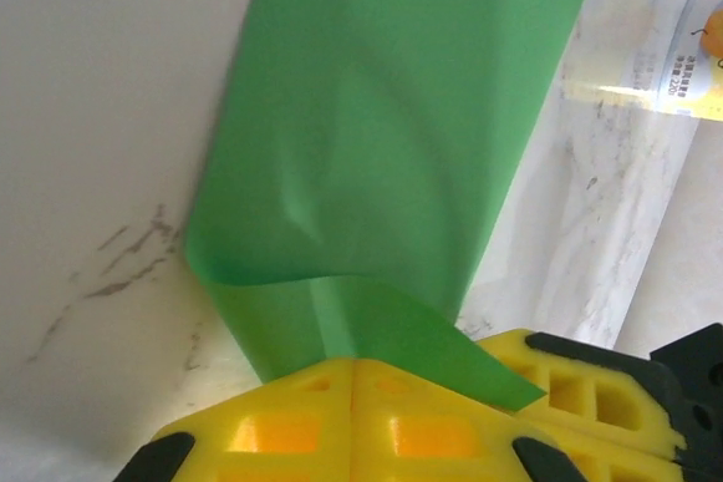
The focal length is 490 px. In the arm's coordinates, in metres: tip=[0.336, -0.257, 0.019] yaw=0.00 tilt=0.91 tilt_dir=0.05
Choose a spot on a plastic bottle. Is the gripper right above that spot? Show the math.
Plastic bottle: at (711, 55)
Spot straight below the gripper: (322, 367)
Offset right in the picture ≈ 0.292 m
Offset up in the picture ≈ 0.035 m
Picture right, in the arm's axes = (cos(yaw), sin(yaw)) = (cos(0.00), sin(0.00)) = (1.000, 0.000)
Picture up, in the arm's axes = (-sin(yaw), cos(yaw)) = (0.000, 1.000)
Move = offset right · picture right + offset up · picture up = 0.292 · (1.000, 0.000) + 0.035 · (0.000, 1.000) = (0.292, 0.035) m
Goal = tip + move = (0.336, -0.257) + (0.292, 0.035) = (0.628, -0.222) m
Length of the move = √(0.292² + 0.035²) = 0.294 m
Lined up (within 0.02 m)? 0.294 ≥ 0.02, so no
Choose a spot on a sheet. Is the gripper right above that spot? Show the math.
Sheet: at (375, 123)
Spot straight below the gripper: (322, 367)
Offset right in the picture ≈ 0.014 m
Offset up in the picture ≈ 0.047 m
Picture right, in the arm's axes = (cos(yaw), sin(yaw)) = (cos(0.00), sin(0.00)) = (1.000, 0.000)
Picture up, in the arm's axes = (-sin(yaw), cos(yaw)) = (0.000, 1.000)
Move = offset right · picture right + offset up · picture up = 0.014 · (1.000, 0.000) + 0.047 · (0.000, 1.000) = (0.014, 0.047) m
Goal = tip + move = (0.336, -0.257) + (0.014, 0.047) = (0.350, -0.210) m
Length of the move = √(0.014² + 0.047²) = 0.049 m
Lined up (within 0.02 m)? 0.049 ≥ 0.02, so no
